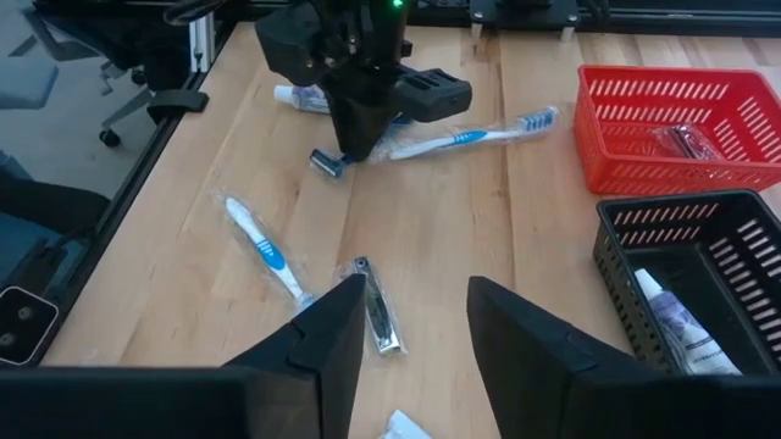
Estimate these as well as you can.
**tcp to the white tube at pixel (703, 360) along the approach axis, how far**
~10.2 cm

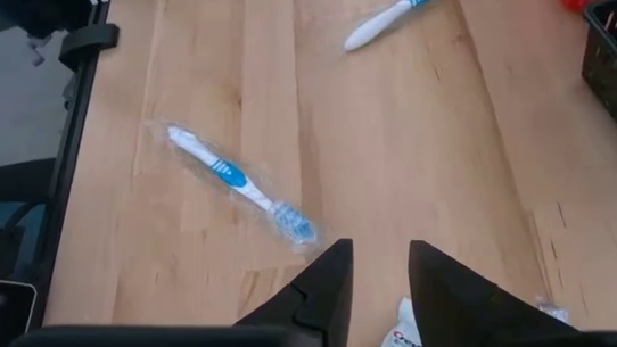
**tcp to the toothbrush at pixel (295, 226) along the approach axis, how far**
~12.5 cm

